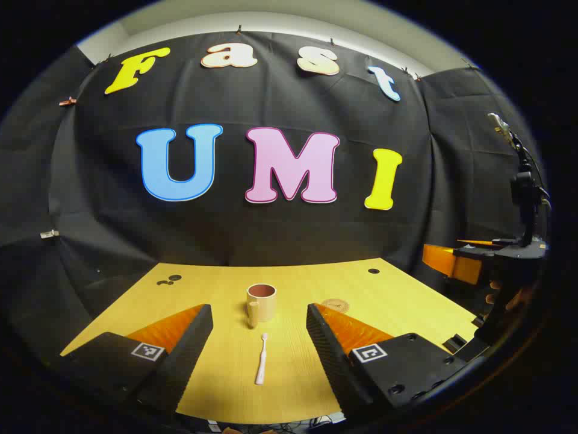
Q1. Camera-to-spot at pixel x=144, y=225 range?
A1. Approximately 62.2 cm.

Q2. I want to know how far the spot at pixel x=297, y=182 is from the camera.
A2. Approximately 71.8 cm.

Q3. Which is the closer of the two, the cup at x=261, y=303 or the spot at pixel x=364, y=101?
A3. The cup at x=261, y=303.

Q4. Which one is more in the foreground, the spot at pixel x=219, y=127 or the spot at pixel x=321, y=138?
A4. The spot at pixel x=219, y=127.

Q5. Measured from the camera, is the spot at pixel x=223, y=307 farther than the spot at pixel x=185, y=254?
A5. No.

Q6. Estimate the true distance between the cup at x=261, y=303 and the spot at pixel x=144, y=225.
A6. Approximately 58.8 cm.

Q7. I'd like to know the distance between the spot at pixel x=219, y=127 and the spot at pixel x=223, y=307.
A7. Approximately 68.2 cm.

